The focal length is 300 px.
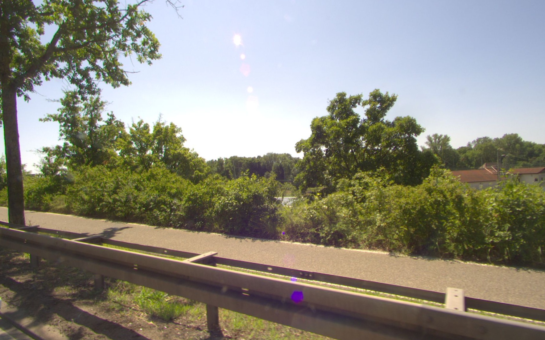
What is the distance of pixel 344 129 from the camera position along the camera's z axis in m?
11.8

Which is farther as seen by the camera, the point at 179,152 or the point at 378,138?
the point at 179,152

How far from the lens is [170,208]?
28.3ft

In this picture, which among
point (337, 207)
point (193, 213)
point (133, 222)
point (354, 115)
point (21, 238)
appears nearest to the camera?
point (21, 238)

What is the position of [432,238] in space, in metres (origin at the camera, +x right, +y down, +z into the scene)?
(2.82, 1.17, 5.33)

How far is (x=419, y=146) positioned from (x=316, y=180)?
4629mm

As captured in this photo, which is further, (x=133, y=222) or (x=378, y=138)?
(x=378, y=138)

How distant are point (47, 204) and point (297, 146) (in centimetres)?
1148

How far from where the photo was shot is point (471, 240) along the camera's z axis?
497 centimetres

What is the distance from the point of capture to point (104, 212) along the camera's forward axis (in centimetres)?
1059

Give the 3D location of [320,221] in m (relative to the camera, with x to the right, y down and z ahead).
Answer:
(1.03, 1.08, 6.50)

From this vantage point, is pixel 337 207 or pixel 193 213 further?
pixel 193 213

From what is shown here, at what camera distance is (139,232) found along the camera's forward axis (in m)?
7.76

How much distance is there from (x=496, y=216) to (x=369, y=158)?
8.23 m

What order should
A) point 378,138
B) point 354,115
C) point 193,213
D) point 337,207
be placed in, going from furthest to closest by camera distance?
1. point 354,115
2. point 378,138
3. point 193,213
4. point 337,207

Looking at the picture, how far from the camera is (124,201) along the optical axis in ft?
32.6

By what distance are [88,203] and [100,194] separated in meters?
1.30

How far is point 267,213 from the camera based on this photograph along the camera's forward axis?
24.3 feet

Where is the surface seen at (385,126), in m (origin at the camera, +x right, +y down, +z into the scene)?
(4.02, -1.48, 10.91)

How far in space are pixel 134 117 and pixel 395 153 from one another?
1196 centimetres

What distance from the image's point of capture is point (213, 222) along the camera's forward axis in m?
7.75

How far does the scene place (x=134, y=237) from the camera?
716cm

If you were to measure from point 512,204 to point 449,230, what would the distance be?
0.93 meters
